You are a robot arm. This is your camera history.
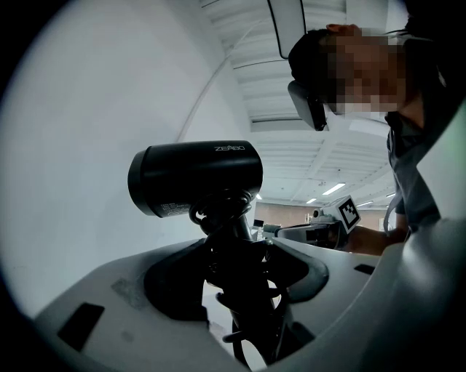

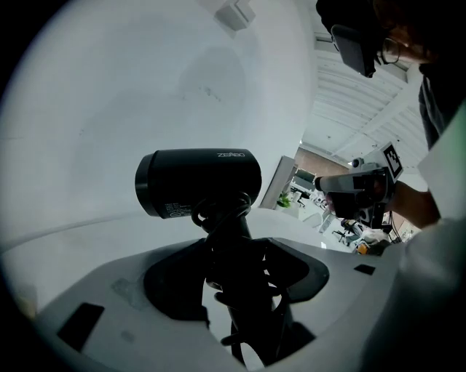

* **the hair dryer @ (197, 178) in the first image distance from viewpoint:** 0.10 metres.
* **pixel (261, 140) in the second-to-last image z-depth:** 1.64 metres.
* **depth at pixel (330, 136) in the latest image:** 2.20 metres.
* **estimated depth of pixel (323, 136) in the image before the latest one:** 1.17 metres.
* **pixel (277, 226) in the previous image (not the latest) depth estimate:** 2.98 metres.
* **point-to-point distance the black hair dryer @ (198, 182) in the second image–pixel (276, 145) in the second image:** 0.76 metres.
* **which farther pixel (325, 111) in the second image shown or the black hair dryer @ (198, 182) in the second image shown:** Pixel (325, 111) in the second image shown.
